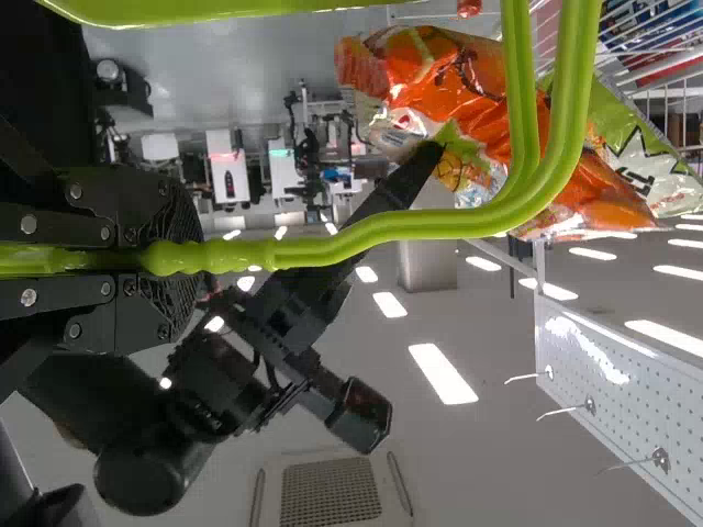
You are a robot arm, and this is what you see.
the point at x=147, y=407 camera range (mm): 354
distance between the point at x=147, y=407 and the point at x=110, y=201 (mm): 277
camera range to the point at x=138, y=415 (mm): 350
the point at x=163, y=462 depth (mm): 327
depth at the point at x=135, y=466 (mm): 328
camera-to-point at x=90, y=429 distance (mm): 345
